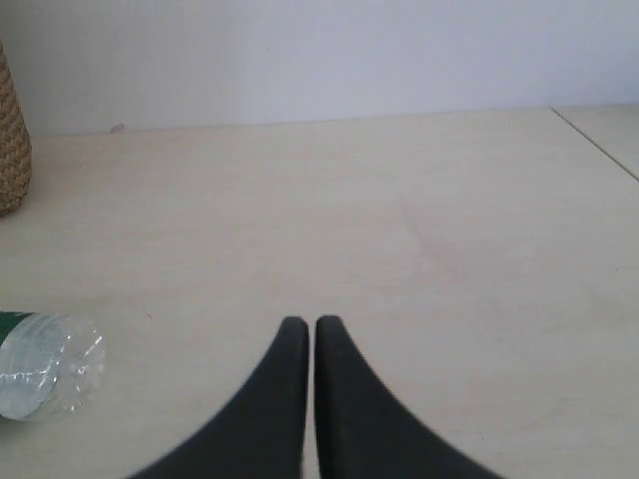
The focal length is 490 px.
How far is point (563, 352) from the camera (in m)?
0.328
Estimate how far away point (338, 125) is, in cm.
65.7
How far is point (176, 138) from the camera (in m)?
0.642
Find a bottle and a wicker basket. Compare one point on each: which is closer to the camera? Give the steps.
Bottle: pixel (52, 353), depth ≈ 33.8 cm
Wicker basket: pixel (14, 137), depth ≈ 50.7 cm
Depths: 33.8 < 50.7
Answer: bottle
